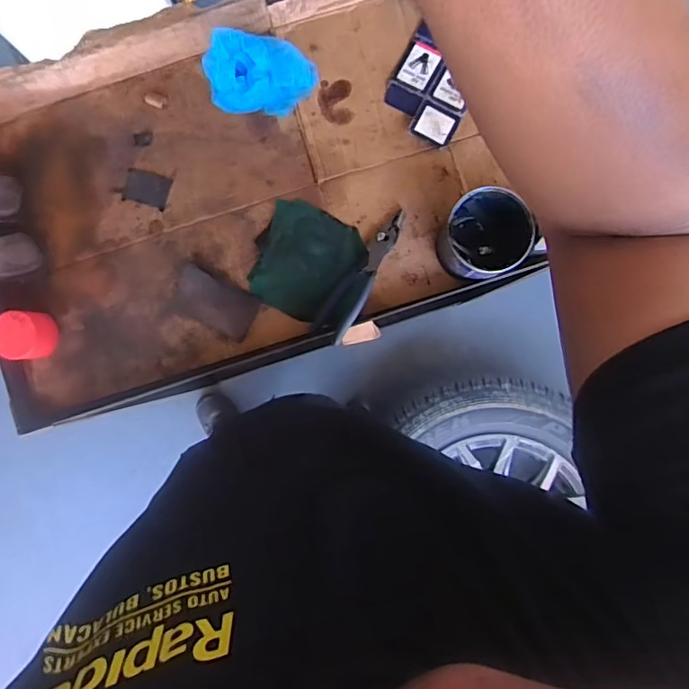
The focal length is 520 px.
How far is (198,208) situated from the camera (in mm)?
719

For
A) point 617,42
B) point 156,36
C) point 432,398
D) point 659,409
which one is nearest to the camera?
point 617,42

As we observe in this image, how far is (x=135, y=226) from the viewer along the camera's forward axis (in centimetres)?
72.1

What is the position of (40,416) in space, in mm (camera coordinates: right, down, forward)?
(-419, 98, 708)

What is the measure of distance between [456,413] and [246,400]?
625 millimetres

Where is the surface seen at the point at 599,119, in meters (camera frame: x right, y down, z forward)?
(0.095, -0.084, 0.192)

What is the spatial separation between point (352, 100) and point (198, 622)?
673mm

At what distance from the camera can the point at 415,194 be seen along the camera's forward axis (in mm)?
703

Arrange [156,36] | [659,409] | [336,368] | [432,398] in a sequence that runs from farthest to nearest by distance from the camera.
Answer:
[336,368] > [432,398] > [156,36] > [659,409]

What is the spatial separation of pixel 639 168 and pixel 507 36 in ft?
0.249

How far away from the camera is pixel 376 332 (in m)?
1.348

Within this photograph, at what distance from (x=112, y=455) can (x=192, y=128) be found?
4.070 feet

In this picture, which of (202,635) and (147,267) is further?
(147,267)

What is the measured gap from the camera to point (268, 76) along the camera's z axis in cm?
68.6

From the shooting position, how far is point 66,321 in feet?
2.412

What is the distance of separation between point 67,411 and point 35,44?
2.881ft

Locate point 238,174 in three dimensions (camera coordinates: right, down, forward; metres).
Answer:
(-0.146, -0.235, 0.714)

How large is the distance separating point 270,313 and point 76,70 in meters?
0.417

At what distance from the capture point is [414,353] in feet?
4.772

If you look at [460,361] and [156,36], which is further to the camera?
[460,361]

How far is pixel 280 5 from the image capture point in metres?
0.702

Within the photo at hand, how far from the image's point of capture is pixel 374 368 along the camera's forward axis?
1511mm

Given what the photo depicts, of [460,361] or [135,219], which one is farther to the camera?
[460,361]
